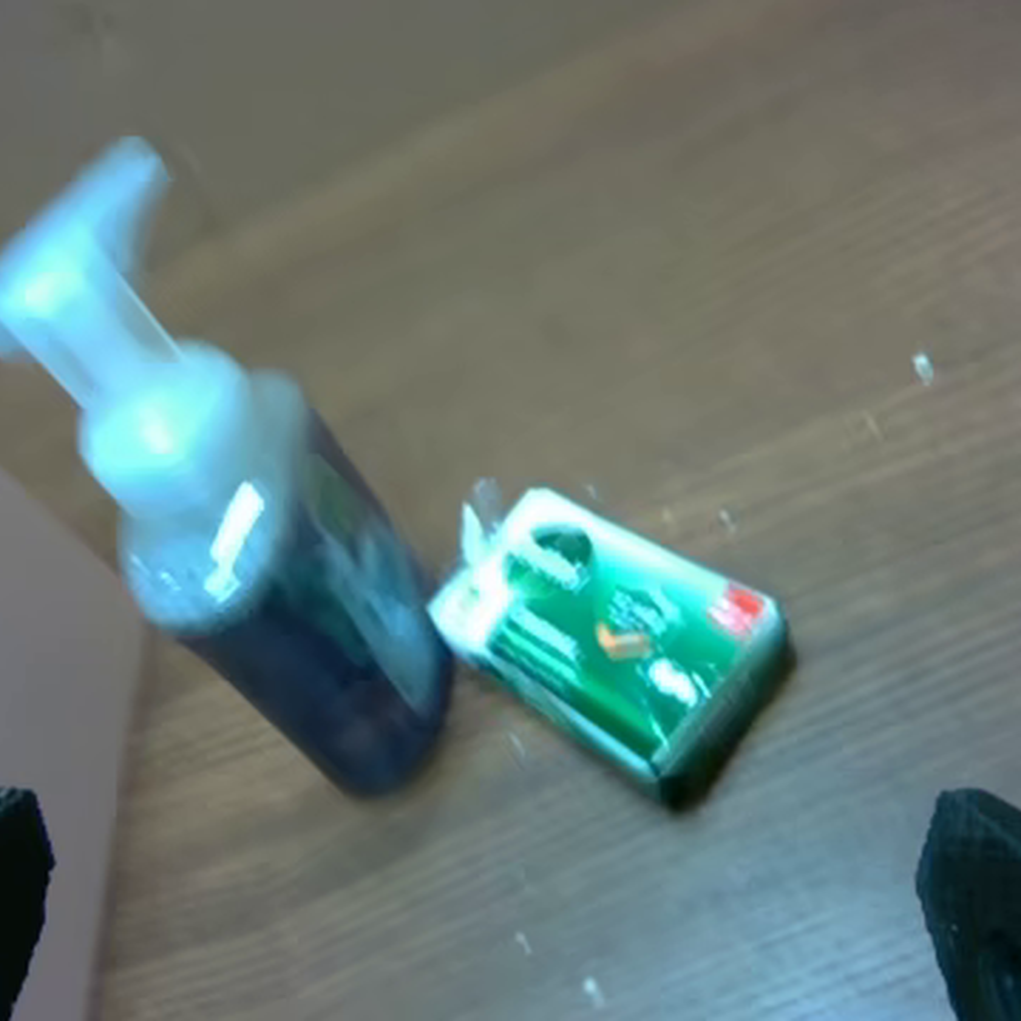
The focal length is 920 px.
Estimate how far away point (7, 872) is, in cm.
8.9
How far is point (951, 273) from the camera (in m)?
0.314
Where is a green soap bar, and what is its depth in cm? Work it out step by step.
Position in the image: (628, 639)
Opposite edges: (494, 539), (747, 722)
Size in pixels = √((747 - 494)² + (722 - 539)²) = 312 px
True size ≈ 8.7 cm
Distance = focal length × true size / size in pixels = 920 × 8.7 / 312 = 25.7 cm
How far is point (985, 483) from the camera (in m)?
0.256
